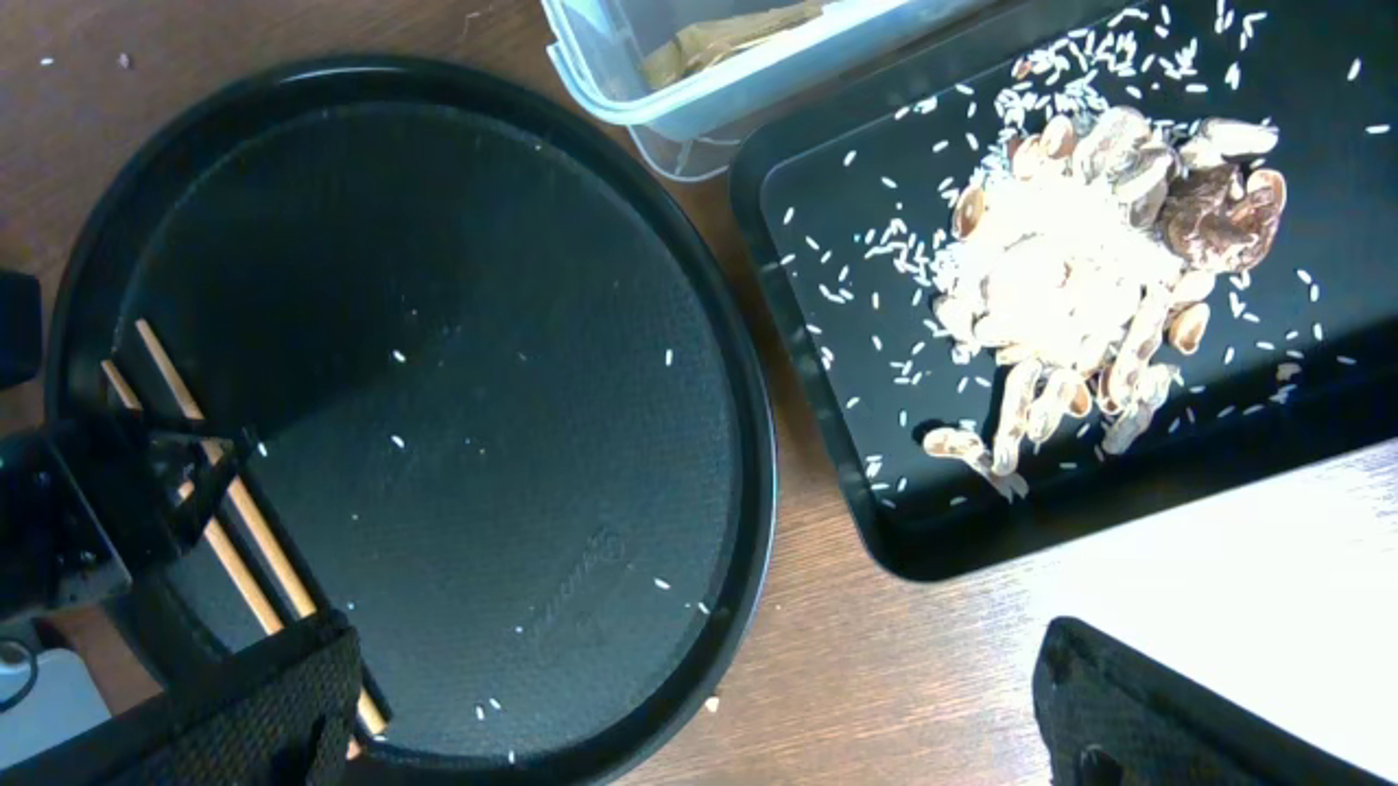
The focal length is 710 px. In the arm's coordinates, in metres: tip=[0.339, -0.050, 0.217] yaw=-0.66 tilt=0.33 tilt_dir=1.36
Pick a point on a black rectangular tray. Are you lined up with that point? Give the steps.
Black rectangular tray: pixel (933, 538)
Going straight down, the gripper lands at: (768, 408)
Offset right in the image: about 0.071 m
Offset up in the image: about -0.054 m
Image right, in the arm's axes = (cos(yaw), sin(yaw)) = (cos(-0.66), sin(-0.66)) = (0.790, -0.613)
Image up, in the arm's axes = (-sin(yaw), cos(yaw)) = (0.613, 0.790)
Move = offset right * image right + offset up * image up = 0.071 * (0.790, -0.613) + (-0.054) * (0.613, 0.790) = (0.023, -0.086) m
Target = tip + move = (0.339, -0.050) + (0.023, -0.086) = (0.362, -0.136) m
Length of the move = sqrt(0.023^2 + (-0.086)^2) = 0.089 m
Lined up (within 0.02 m)? 0.089 >= 0.02, so no
